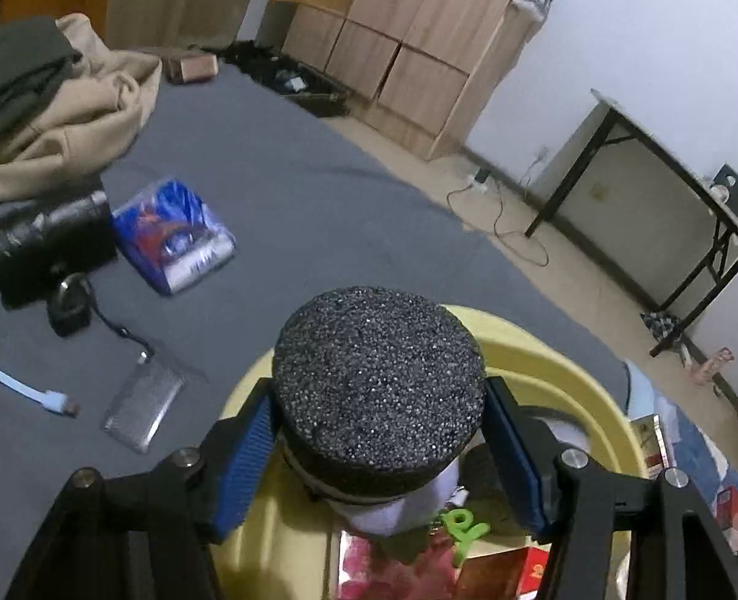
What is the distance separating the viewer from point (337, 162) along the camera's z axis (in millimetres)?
333

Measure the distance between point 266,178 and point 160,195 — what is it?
9.1cm

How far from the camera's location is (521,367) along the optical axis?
223 millimetres

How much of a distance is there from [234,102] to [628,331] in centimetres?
171.4

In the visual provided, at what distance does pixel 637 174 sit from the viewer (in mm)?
1451

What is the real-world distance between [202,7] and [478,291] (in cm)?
189.2

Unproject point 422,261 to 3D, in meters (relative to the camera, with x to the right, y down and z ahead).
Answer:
(0.041, -0.030, 0.289)

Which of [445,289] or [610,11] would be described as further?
[610,11]

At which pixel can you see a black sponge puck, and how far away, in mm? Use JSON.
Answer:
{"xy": [379, 382], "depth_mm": 101}

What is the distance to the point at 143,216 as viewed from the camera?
0.206 metres

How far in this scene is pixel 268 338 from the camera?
20.0 centimetres

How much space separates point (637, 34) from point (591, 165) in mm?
767

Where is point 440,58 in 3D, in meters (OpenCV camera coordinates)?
(0.307, -1.055, 1.393)

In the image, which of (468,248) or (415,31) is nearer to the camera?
(468,248)

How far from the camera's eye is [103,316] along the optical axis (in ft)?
0.561

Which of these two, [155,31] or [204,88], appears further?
[155,31]

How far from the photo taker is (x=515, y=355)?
0.221 meters

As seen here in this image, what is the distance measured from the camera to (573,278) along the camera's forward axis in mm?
1487
